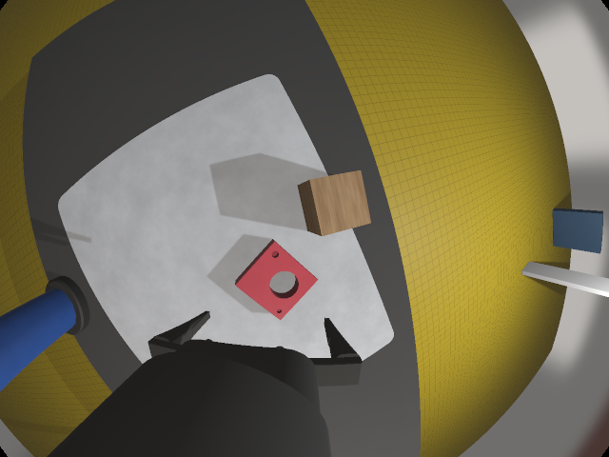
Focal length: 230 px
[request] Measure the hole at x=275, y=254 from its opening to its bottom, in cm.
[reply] about 1.1 centimetres
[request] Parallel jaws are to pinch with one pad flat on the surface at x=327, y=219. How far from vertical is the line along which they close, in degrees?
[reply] about 0°
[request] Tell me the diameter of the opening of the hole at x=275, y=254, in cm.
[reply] about 0.8 centimetres
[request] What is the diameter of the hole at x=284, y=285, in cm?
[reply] about 3.5 centimetres
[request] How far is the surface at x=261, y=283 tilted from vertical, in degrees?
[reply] about 90°
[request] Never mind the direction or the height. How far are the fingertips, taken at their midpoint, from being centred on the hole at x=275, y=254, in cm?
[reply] about 3.4 centimetres
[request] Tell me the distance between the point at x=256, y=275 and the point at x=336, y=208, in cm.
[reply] about 11.8 centimetres
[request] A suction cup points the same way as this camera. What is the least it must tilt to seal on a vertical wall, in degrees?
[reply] about 75°
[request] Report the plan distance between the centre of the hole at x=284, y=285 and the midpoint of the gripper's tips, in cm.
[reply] about 3.2 centimetres
